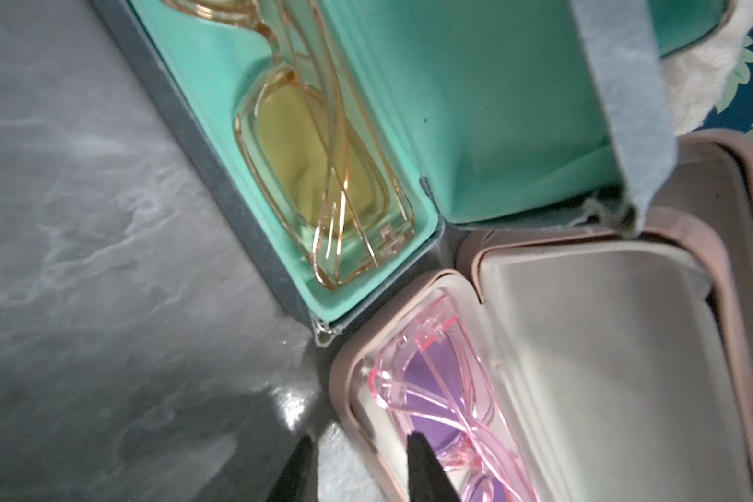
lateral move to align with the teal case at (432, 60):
right 1.6 centimetres
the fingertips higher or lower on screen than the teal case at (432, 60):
lower
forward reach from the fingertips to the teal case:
3.5 centimetres
